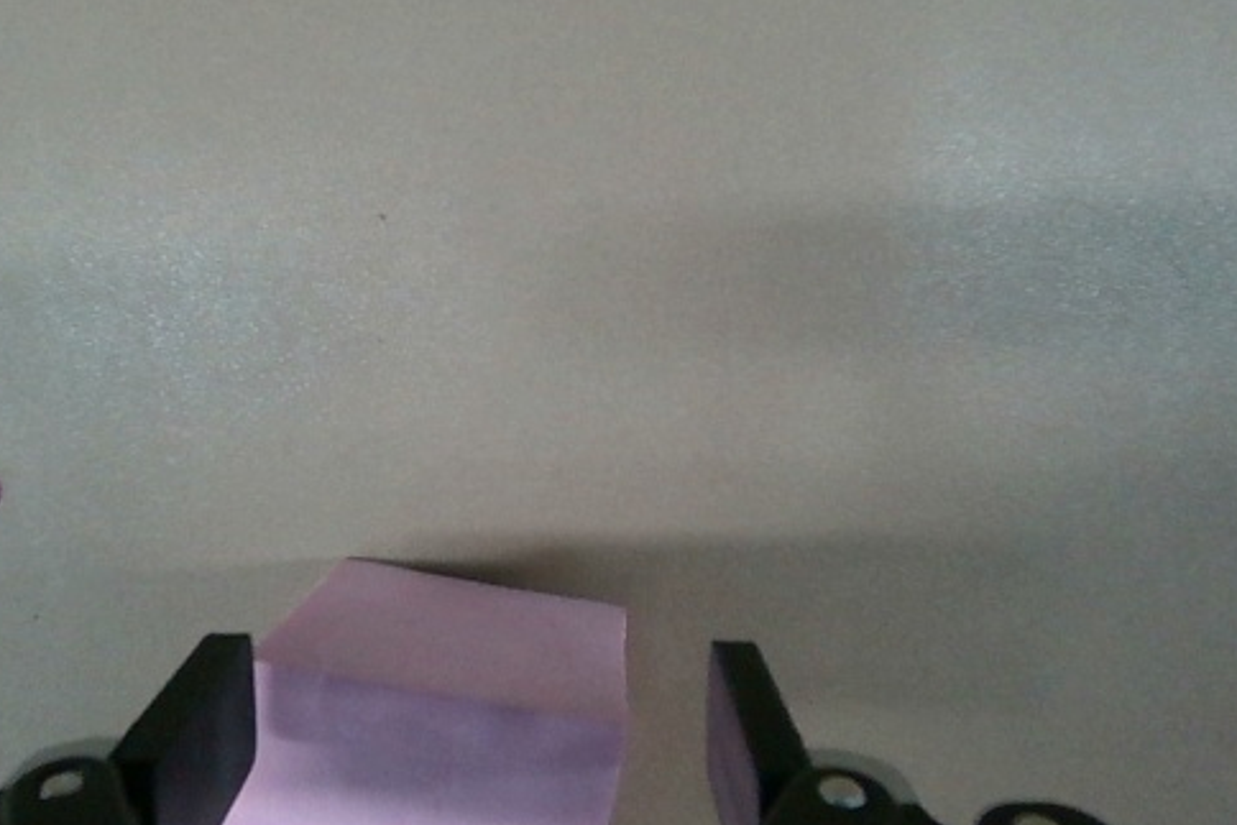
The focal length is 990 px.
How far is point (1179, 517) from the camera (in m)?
0.205
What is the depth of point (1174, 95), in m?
0.202
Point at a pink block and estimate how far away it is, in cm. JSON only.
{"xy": [435, 759], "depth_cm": 15.5}
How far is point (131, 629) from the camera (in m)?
0.224
